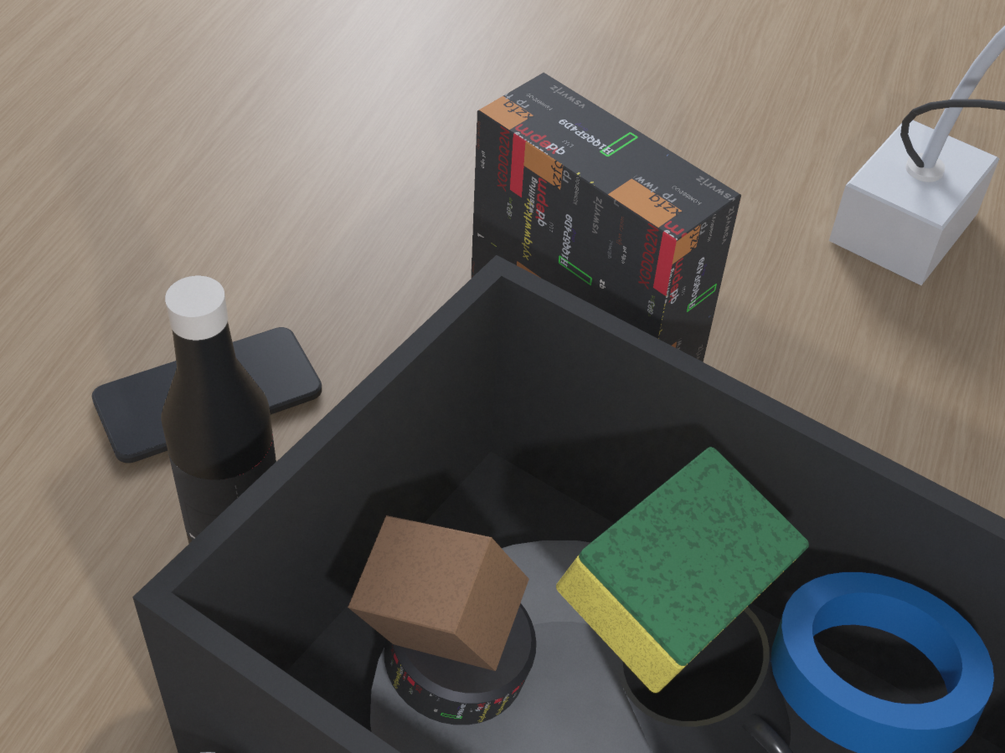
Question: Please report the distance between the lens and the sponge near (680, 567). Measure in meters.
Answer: 0.678 meters

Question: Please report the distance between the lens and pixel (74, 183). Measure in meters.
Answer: 1.101 meters

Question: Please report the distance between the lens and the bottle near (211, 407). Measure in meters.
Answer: 0.737 meters

